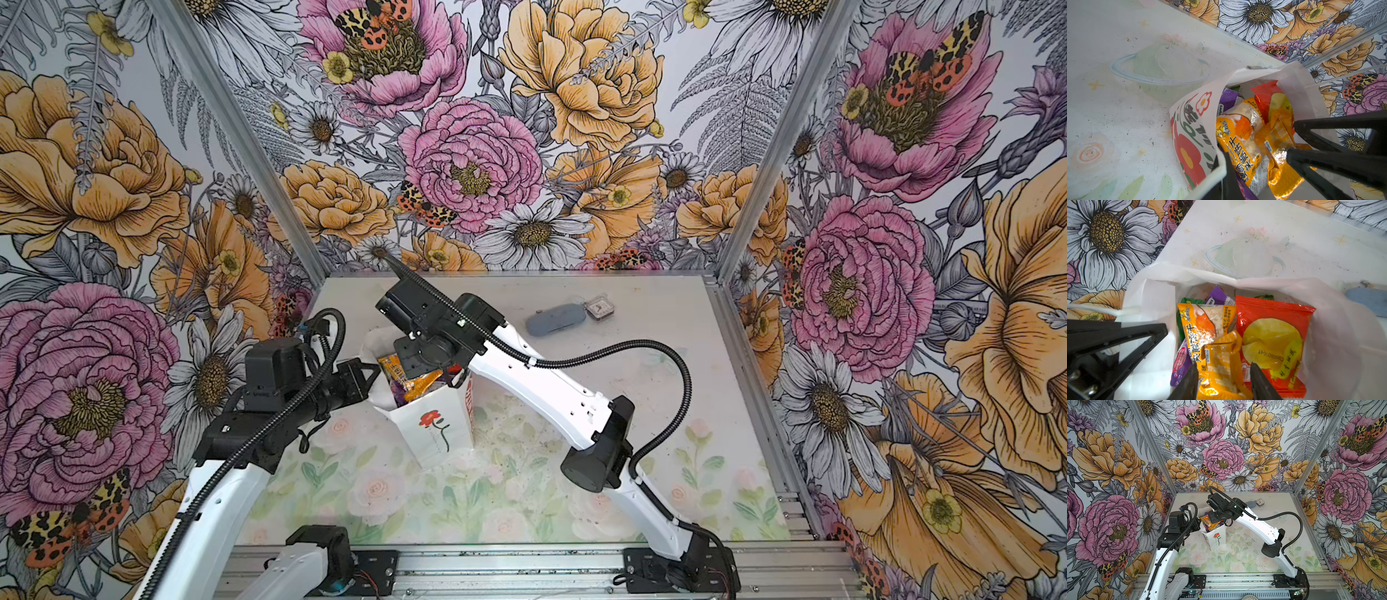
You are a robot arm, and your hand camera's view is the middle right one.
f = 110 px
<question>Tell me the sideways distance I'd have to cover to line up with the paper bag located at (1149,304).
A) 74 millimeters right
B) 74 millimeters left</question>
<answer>B) 74 millimeters left</answer>
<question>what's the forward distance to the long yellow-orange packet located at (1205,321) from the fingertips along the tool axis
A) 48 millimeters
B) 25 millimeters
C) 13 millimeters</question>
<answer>A) 48 millimeters</answer>
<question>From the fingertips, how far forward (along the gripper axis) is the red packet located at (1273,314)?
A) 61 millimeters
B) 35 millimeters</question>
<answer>B) 35 millimeters</answer>
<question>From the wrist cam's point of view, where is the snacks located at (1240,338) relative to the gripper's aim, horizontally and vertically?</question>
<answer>18 millimeters right; 9 millimeters up</answer>
